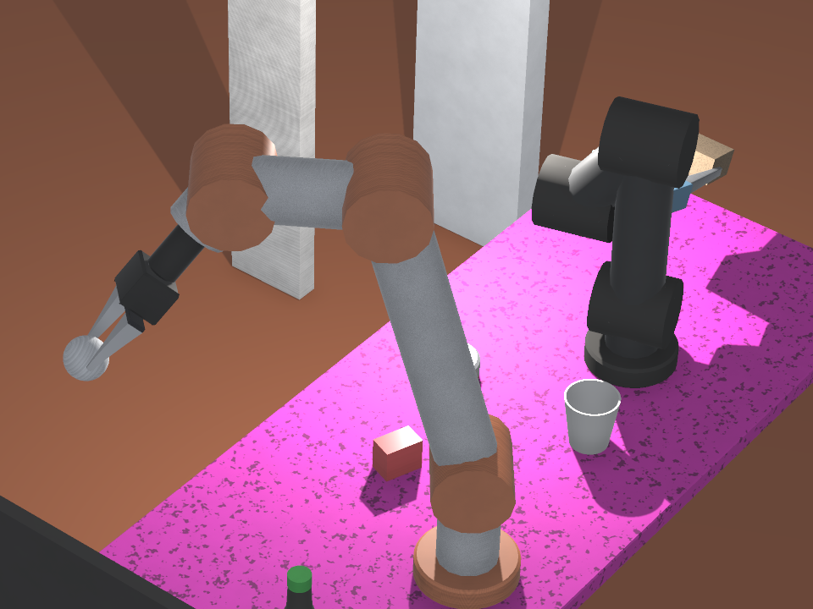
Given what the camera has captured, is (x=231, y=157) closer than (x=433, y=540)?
Yes

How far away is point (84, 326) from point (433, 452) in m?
1.676

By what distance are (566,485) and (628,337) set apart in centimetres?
25.9

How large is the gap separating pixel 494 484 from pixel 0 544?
0.618 m

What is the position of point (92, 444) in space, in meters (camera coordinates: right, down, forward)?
(-0.537, 0.240, 4.971)

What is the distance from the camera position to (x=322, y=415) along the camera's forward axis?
406.8 cm

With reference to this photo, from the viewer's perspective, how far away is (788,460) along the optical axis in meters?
4.983

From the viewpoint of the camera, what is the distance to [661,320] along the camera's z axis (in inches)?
159.72

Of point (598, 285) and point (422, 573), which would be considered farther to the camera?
point (598, 285)

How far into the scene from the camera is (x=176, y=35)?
5971 millimetres

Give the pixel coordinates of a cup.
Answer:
(590, 414)

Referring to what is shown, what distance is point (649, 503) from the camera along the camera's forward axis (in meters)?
3.941

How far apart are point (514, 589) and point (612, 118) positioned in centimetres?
64.5

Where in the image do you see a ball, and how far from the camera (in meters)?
[82, 357], 3.561 meters

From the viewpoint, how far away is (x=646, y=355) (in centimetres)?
413.2

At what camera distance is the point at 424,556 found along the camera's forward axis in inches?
149.51

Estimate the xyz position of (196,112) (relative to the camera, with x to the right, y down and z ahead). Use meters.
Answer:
(-0.417, -0.382, 5.759)

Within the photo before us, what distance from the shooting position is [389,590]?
3.796m

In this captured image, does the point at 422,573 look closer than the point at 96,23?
Yes
